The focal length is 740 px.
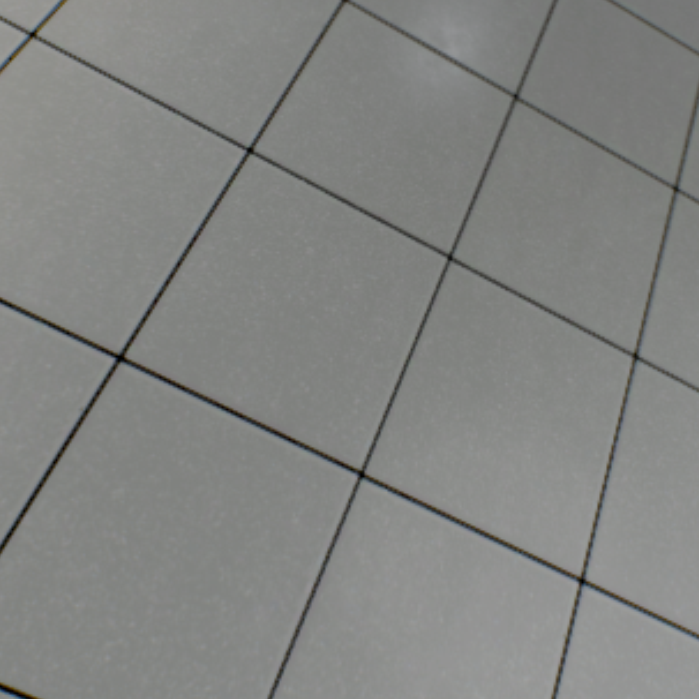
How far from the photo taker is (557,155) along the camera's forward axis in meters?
1.78

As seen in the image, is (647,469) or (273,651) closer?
(273,651)

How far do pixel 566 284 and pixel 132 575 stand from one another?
1.06 m

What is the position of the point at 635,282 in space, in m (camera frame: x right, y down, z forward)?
(0.71, -0.17, 1.75)

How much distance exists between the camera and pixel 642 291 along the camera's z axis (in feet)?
5.74

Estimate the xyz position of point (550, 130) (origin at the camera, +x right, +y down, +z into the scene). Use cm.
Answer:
(52, -57, 179)

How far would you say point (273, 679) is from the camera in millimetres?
1398

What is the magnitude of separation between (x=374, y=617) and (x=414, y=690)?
138mm

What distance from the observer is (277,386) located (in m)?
1.49

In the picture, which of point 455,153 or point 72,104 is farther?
point 455,153

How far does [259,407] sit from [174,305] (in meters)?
0.25

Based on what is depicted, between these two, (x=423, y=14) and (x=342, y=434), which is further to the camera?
(x=423, y=14)

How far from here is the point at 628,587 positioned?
158 centimetres

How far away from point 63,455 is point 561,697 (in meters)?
1.01

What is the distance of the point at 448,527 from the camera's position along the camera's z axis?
59.8 inches

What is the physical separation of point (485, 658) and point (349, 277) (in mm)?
762

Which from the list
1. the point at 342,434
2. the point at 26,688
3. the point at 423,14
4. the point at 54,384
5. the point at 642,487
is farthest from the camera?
the point at 423,14

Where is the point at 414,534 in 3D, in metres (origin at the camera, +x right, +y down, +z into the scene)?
(0.13, 0.33, 1.50)

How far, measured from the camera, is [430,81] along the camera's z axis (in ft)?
5.68

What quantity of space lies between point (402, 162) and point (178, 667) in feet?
3.46

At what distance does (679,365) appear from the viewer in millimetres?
1730

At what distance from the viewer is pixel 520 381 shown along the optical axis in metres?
1.62

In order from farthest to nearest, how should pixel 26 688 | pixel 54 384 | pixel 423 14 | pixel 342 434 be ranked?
pixel 423 14, pixel 342 434, pixel 54 384, pixel 26 688
